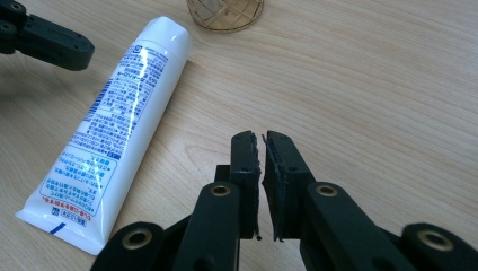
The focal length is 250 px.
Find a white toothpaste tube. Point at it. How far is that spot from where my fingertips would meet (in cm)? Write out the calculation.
Where the fingertips would meet: pixel (257, 149), depth ≈ 11.2 cm
White toothpaste tube: pixel (73, 204), depth ≈ 13.2 cm
Forward = object depth - fingertip depth = 13.2 - 11.2 = 2.0 cm
Right of the fingertips ≈ -9.8 cm
Down from the fingertips ≈ 3.1 cm
Straight-line distance = √(forward² + right² + down²) = √(2.0² + (-9.8)² + 3.1²) = 10.5 cm
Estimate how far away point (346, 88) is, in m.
0.180
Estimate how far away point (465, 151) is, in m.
0.149
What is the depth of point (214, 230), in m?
0.055
